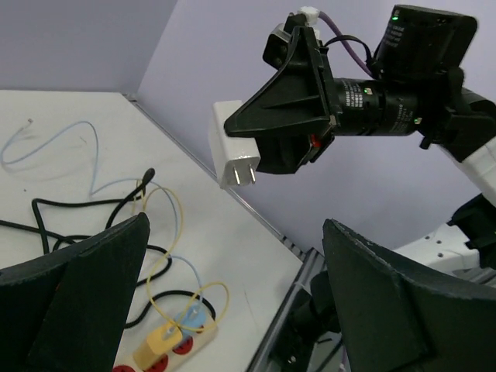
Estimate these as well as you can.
Stitching this image onto the left end of a panorama, would the power strip sit nearer the stitch line than the far edge?
Options: no | yes
no
If the arm jogs its gripper a bit to the left in the camera image, does that move it away from or toward the power strip?
Options: away from | toward
toward
